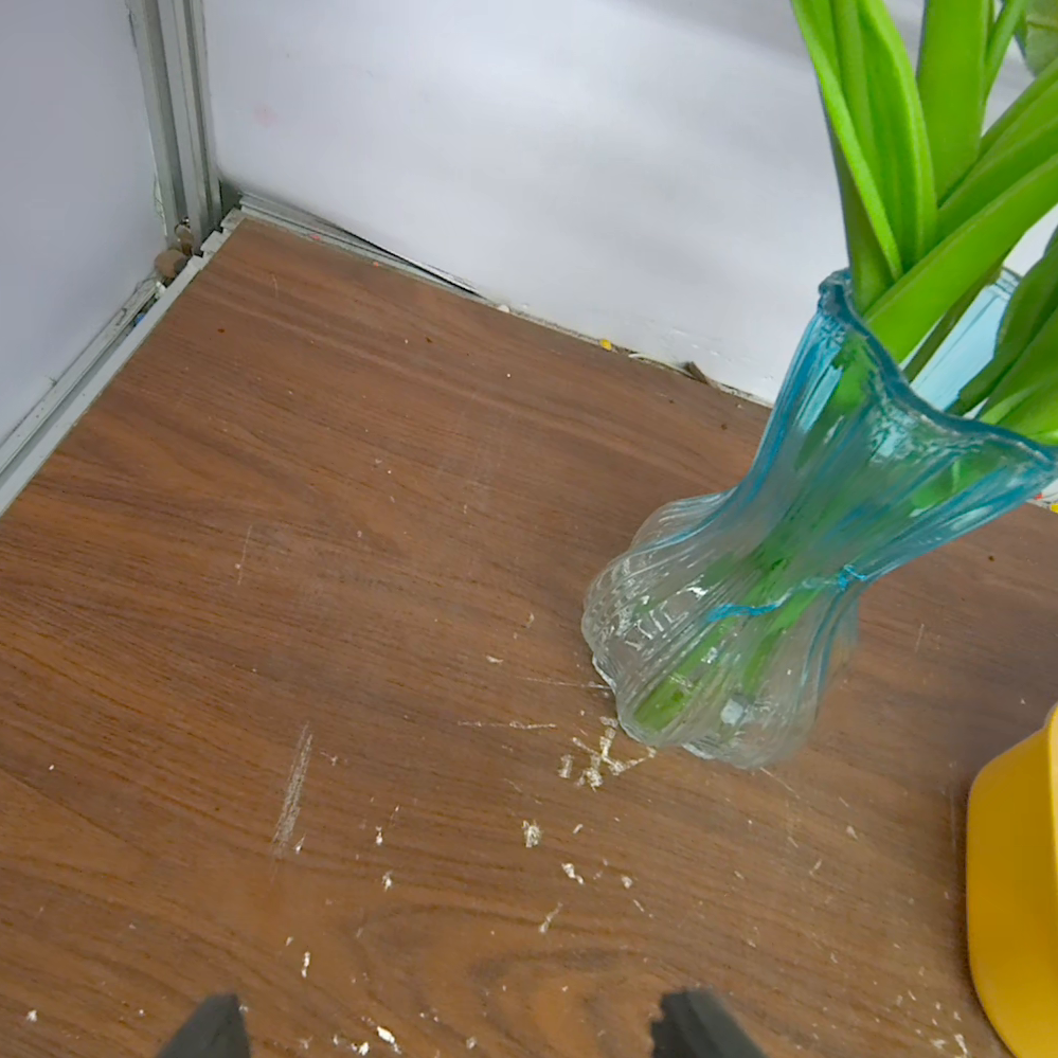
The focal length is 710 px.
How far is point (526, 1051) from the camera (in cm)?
26.9
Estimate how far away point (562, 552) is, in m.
0.387
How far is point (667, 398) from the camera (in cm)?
46.4
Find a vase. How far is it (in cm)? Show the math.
Location: (723, 627)
Opposite edges: (617, 702), (995, 337)
Span in pixels = sqrt((995 - 617)^2 + (702 - 337)^2) = 525 px
Real span: about 18.5 cm
Distance from the camera = focal length * real span / span in pixels = 710 * 18.5 / 525 = 25.0 cm
